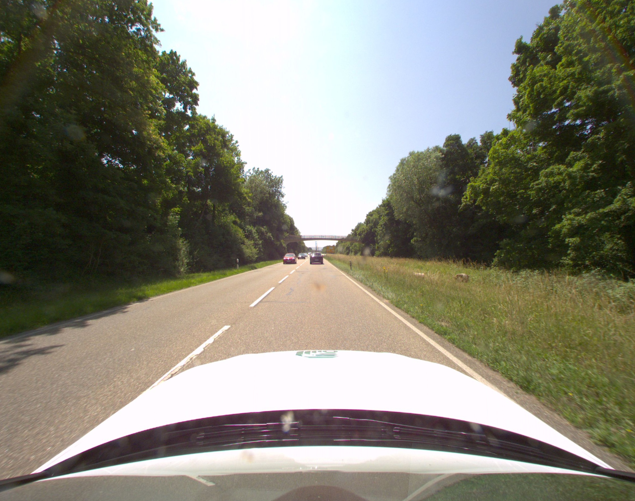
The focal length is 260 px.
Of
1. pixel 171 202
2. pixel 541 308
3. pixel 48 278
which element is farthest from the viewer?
pixel 171 202

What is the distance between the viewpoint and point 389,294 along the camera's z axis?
841 cm

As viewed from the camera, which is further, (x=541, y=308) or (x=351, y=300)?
(x=351, y=300)

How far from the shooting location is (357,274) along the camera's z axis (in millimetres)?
15426

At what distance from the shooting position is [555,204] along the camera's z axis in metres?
12.6

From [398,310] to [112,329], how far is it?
646 centimetres

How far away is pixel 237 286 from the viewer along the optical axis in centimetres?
1196

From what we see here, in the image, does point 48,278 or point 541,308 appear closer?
point 541,308

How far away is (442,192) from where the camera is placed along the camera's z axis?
29.1 m

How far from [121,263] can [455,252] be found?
32247mm

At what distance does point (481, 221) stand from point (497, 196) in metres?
14.9

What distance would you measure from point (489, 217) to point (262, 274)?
2459cm

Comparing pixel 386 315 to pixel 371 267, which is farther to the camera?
pixel 371 267

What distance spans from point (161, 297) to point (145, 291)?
31.6 inches

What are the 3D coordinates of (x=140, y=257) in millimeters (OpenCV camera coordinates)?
(-10918, 404, 15668)

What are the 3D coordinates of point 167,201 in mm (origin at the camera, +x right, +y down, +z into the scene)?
(-13450, -4365, 22949)

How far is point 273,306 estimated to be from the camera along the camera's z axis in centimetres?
723

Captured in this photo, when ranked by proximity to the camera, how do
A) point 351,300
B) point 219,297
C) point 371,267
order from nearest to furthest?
point 351,300 → point 219,297 → point 371,267

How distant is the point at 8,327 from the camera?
195 inches

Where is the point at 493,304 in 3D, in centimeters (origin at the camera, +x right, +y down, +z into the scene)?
(440, 133, 655)

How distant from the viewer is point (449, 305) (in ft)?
23.6

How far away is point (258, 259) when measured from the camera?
128 ft

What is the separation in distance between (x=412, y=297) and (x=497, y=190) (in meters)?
12.7
